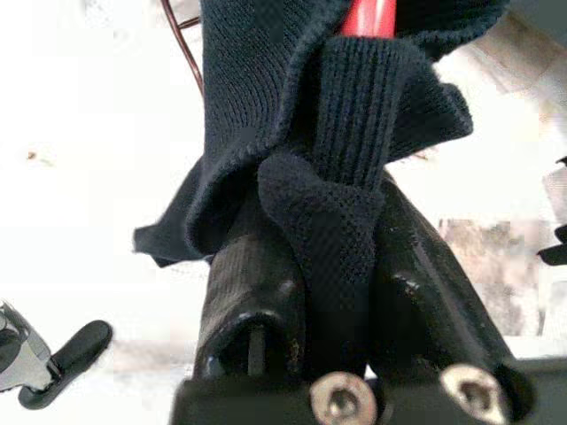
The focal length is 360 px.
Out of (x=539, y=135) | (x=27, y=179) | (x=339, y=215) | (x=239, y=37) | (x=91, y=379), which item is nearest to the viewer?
(x=339, y=215)

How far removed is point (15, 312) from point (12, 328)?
0.095 feet

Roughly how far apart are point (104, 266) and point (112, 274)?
0.02 meters

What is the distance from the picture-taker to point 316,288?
0.06 m

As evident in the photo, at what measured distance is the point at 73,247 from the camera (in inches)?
30.57

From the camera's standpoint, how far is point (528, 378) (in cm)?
6.0

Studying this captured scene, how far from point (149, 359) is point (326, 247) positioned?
2.484 ft

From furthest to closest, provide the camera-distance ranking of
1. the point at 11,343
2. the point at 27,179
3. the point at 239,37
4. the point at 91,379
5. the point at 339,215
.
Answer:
the point at 27,179, the point at 91,379, the point at 11,343, the point at 239,37, the point at 339,215

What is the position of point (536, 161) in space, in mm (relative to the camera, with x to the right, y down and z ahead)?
(721, -135, 1003)

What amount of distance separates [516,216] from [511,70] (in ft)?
1.81

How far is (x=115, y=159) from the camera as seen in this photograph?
0.87 meters

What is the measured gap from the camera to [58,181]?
84.1 centimetres

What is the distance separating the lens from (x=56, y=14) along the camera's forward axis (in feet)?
3.48

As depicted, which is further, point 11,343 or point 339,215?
point 11,343

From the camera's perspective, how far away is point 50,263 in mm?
757

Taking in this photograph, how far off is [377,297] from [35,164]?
1010mm

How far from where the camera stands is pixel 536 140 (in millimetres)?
1037

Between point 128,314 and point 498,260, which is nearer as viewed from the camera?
point 128,314

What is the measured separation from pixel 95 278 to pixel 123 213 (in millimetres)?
157

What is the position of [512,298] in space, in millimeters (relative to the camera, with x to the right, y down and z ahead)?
(553, 217, 850)

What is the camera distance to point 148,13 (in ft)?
3.58

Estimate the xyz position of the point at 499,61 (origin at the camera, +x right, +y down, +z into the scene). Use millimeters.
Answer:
(722, -492, 1177)

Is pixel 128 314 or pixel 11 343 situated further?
pixel 128 314
